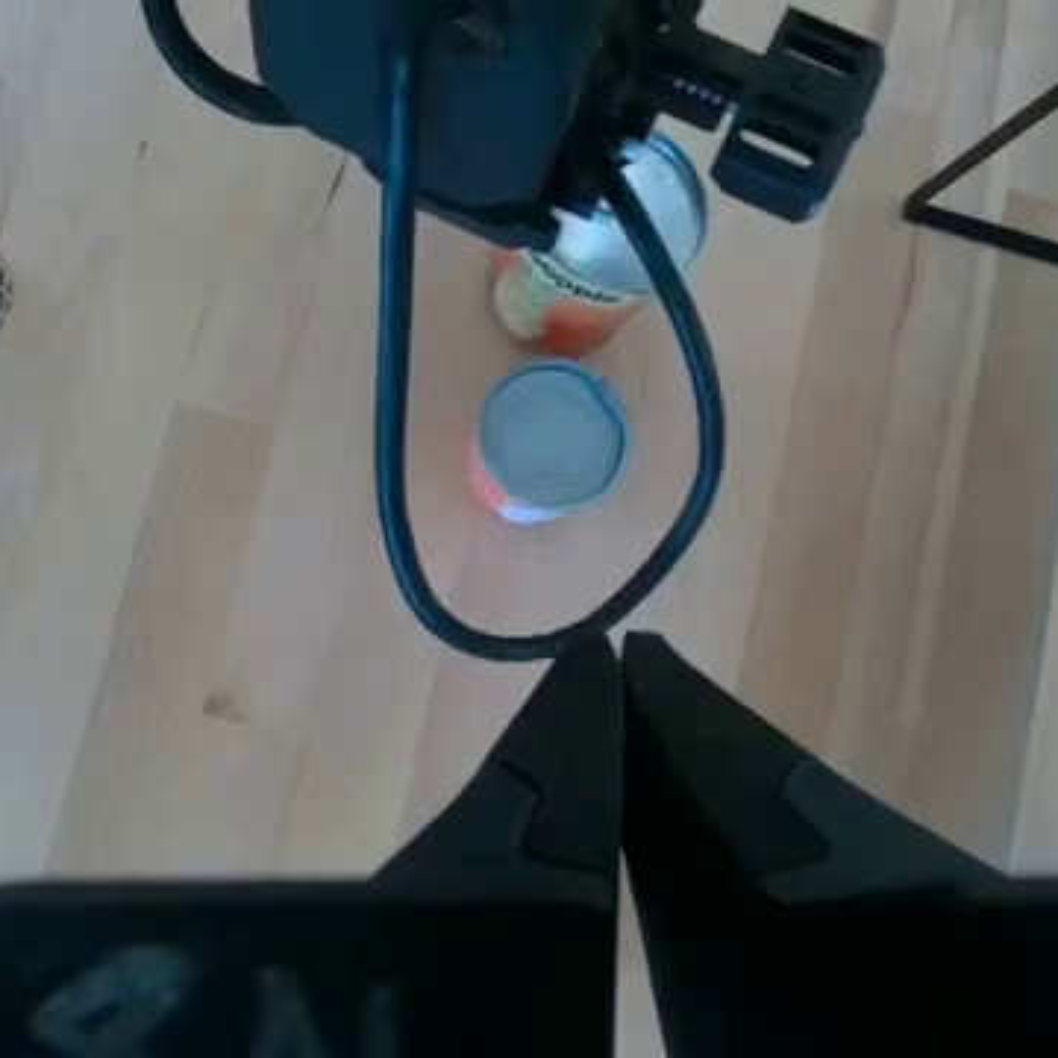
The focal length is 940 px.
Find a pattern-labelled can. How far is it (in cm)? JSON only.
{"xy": [551, 424], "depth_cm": 39.6}
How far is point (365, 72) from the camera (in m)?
0.17
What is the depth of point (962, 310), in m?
0.48
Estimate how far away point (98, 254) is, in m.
0.43
